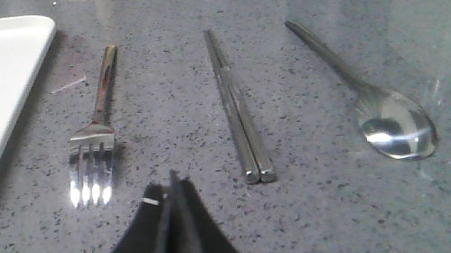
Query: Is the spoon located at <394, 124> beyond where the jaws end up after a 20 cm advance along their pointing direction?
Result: no
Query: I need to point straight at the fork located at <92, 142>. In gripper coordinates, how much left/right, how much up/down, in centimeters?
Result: left: 4.4 cm / down: 4.2 cm
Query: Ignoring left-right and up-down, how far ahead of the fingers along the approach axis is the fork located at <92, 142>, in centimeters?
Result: 12.9 cm
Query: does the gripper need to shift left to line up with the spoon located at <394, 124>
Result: no
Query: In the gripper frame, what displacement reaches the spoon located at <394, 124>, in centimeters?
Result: right: 11.8 cm / down: 2.6 cm / forward: 12.0 cm
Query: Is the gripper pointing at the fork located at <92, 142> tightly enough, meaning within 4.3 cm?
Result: no
